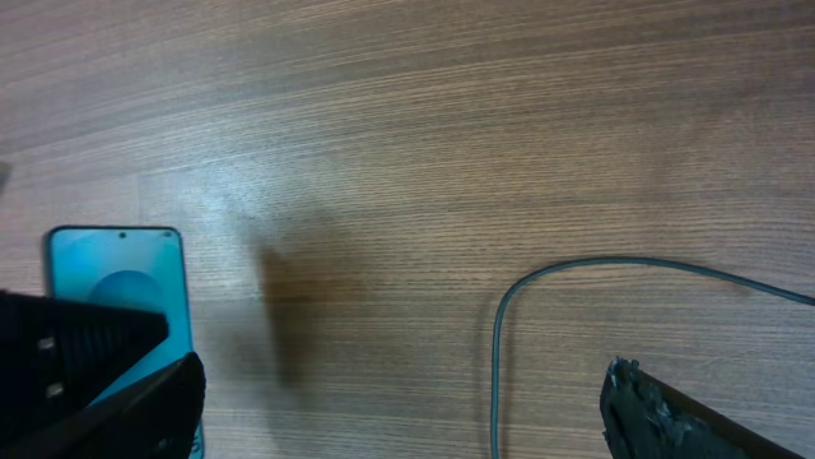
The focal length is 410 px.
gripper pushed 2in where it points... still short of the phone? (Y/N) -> Y.
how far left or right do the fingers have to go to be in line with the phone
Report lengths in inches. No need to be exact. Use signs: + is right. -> -6
